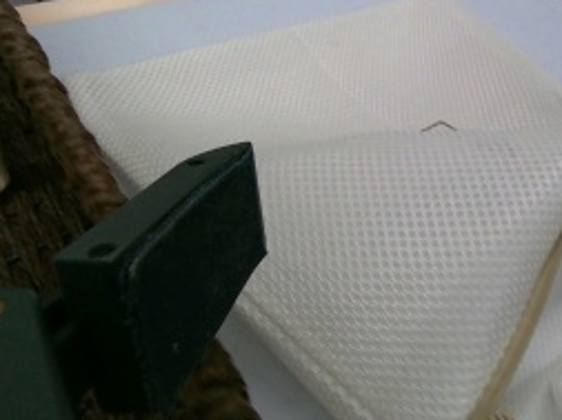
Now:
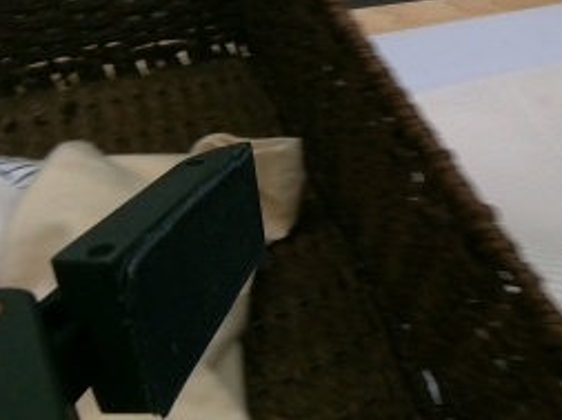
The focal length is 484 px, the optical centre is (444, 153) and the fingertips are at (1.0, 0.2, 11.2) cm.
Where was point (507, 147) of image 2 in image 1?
[289, 86]
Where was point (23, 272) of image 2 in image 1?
out of view
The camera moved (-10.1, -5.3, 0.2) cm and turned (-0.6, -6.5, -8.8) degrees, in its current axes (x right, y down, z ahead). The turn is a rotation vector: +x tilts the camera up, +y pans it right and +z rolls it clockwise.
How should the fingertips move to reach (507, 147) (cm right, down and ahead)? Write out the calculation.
In image 1: (289, 86)
Lens distortion: small
With the camera's turn undone = (289, 86) rotated by (0.6, 6.5, 8.8) degrees = (359, 65)
Shift in x = 359 - 507 = -148 px
Pixels from centre = 359 - 444 = -85 px
Depth = (focal length × move right - pixels from centre × move ahead) / shift = (484 × (-10.1) - (-85) × 0.2) / (-148) = (-4888.4 - (-17)) / (-148) = -4871.4 / (-148) = 32.9 cm
Right of the camera = (x - centre x) × depth / focal length = (507 - 444) × 32.9 / 484 = 4.3 cm
Down from the camera = (y - centre y) × depth / focal length = (147 - 153) × 32.9 / 484 = -0.4 cm
From the fingertips = (right, down, depth) - fingertips = (4.3, -0.4, 32.9) - (1.0, 0.2, 11.2) = (3.3, -0.6, 21.7) cm
If I closed now, would that point be between the fingertips? no
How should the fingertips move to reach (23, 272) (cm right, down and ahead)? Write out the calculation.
In image 1: out of view, so can't triangulate
Depth by eye ≈ 16.8 cm
Right of the camera ≈ -14.8 cm
Down from the camera ≈ 4.2 cm
From the fingertips = (right, down, depth) - fingertips = (-14.8, 4.2, 16.8) - (1.0, 0.2, 11.2) = (-15.8, 4.0, 5.6) cm
If I closed now, would that point be between the fingertips? no
